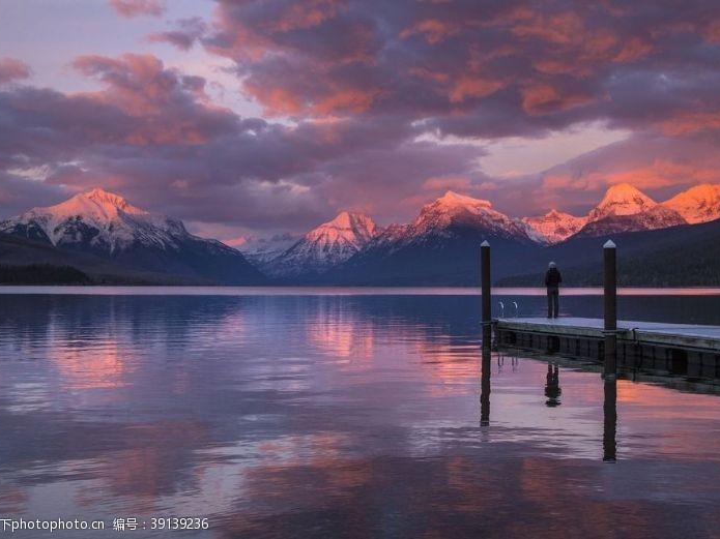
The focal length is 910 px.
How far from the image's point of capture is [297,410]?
2848 centimetres

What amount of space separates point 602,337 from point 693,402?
54.4ft

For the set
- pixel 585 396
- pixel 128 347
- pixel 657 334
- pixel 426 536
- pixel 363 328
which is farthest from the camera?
pixel 363 328

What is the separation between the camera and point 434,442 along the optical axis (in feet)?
74.1

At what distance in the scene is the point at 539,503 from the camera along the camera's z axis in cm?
1654

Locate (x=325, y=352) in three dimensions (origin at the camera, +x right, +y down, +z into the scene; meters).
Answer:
(-1.94, 4.72, 51.83)

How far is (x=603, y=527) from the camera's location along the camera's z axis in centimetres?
1508

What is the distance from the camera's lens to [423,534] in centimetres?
1481

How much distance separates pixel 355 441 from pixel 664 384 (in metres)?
17.5

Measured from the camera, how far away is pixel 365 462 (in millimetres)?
20093

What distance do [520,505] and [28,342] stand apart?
151ft

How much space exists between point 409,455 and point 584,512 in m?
5.70

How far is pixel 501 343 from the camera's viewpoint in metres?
59.1

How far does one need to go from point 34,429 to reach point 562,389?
19.0 meters

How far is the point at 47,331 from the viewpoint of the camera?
67.8m

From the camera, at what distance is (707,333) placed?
42306 mm

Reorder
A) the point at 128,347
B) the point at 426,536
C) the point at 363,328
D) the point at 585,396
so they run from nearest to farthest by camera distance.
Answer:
the point at 426,536 → the point at 585,396 → the point at 128,347 → the point at 363,328

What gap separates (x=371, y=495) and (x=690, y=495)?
19.6 ft

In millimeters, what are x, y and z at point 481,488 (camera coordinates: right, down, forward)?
(2345, 4249, 17610)

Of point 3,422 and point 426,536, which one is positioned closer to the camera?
point 426,536

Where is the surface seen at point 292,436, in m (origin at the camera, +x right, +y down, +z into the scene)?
(-1.75, 4.33, 23.67)

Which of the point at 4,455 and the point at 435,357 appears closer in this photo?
the point at 4,455

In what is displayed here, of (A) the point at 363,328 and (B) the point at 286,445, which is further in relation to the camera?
(A) the point at 363,328
